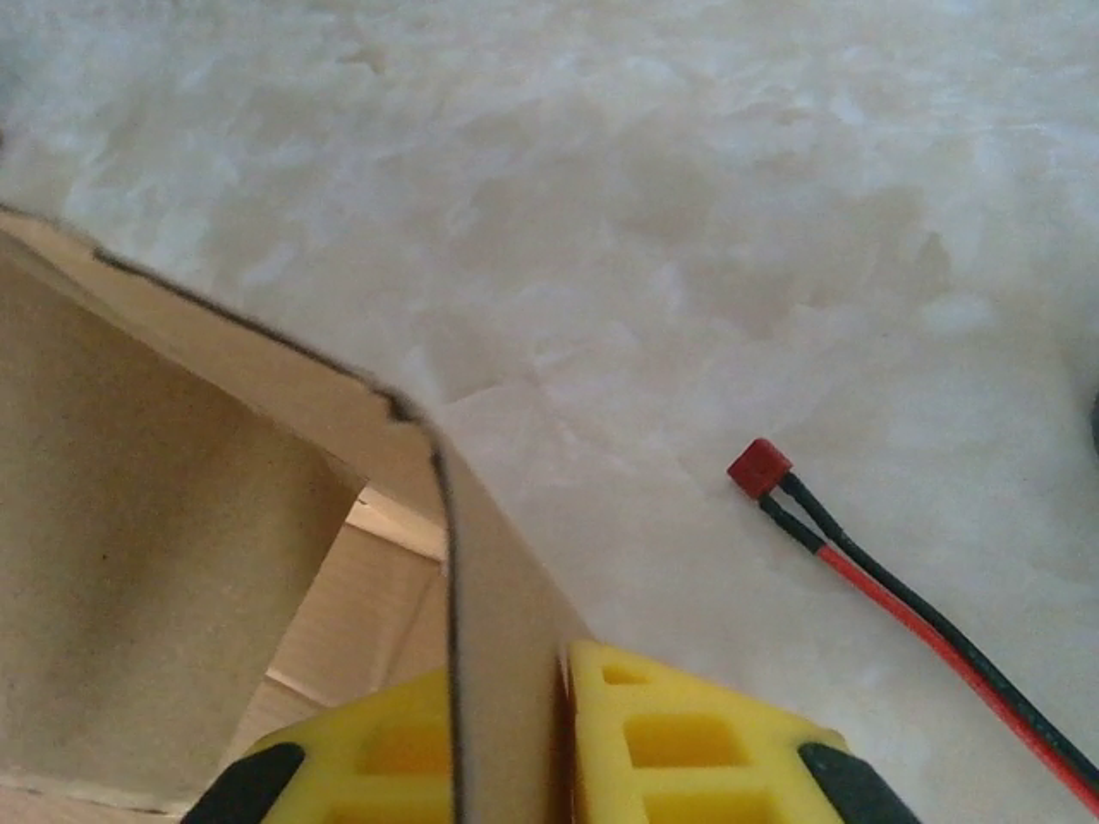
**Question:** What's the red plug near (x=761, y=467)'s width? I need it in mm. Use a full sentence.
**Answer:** In reality, the red plug near (x=761, y=467) is 14 millimeters wide.

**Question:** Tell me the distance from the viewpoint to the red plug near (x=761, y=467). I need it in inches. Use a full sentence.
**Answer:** The z-distance from the camera to the red plug near (x=761, y=467) is 6.9 inches.

